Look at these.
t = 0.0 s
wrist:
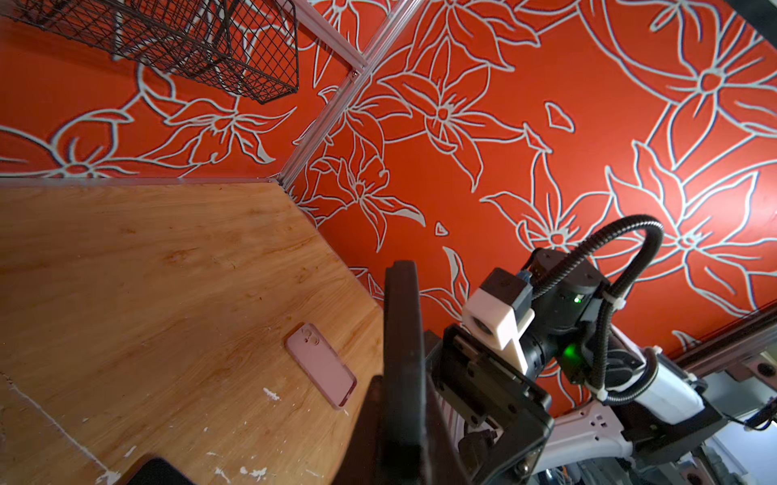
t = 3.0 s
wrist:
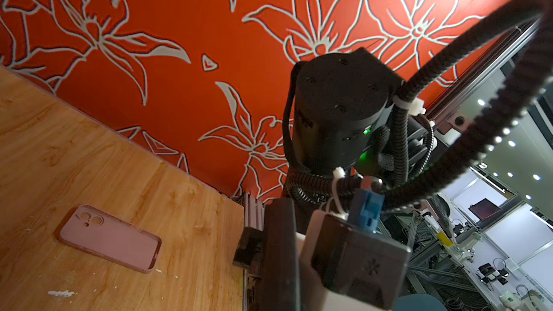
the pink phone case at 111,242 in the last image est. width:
72 millimetres.
